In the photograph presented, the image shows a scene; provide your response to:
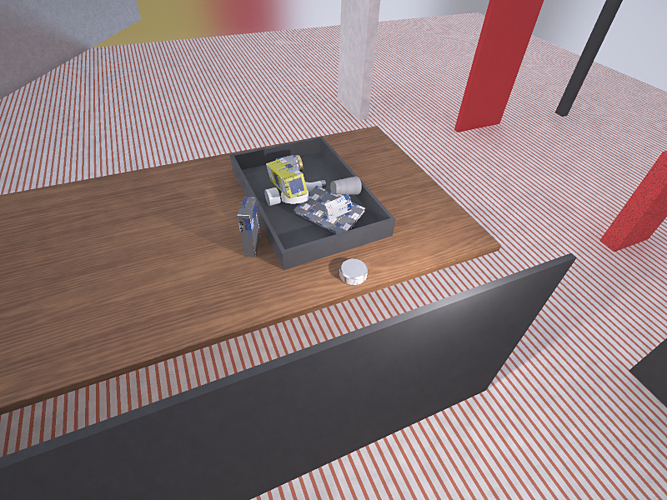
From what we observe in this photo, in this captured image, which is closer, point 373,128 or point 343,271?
point 343,271

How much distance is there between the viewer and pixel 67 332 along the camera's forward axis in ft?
3.401

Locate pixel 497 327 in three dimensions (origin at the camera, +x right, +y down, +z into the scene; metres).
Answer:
(0.509, 0.242, 1.209)

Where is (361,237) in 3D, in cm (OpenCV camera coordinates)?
(9.2, -4.0, 128.2)

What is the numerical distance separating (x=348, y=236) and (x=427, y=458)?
0.917m

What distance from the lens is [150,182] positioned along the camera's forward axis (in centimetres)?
151.9

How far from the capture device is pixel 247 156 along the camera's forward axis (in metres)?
1.567

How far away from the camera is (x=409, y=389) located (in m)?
1.263

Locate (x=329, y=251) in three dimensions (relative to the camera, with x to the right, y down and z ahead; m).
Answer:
(-0.012, 0.004, 1.256)

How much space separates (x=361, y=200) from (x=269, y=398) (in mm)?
816

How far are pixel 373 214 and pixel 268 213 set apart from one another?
1.247 ft

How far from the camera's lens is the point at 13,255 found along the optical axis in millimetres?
1225

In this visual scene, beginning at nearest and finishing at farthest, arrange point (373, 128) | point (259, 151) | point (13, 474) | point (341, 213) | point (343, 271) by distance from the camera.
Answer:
1. point (13, 474)
2. point (343, 271)
3. point (341, 213)
4. point (259, 151)
5. point (373, 128)

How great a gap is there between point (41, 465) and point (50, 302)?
53.2 cm

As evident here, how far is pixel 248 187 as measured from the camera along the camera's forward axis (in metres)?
1.396

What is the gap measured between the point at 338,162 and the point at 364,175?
4.89 inches

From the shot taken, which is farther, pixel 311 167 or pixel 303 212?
pixel 311 167

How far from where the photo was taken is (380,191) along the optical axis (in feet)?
5.025

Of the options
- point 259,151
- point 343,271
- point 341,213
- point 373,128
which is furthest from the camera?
point 373,128

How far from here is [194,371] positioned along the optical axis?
1.688 metres

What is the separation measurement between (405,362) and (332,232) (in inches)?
19.60

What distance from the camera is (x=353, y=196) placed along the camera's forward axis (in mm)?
1498

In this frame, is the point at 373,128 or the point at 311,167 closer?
the point at 311,167
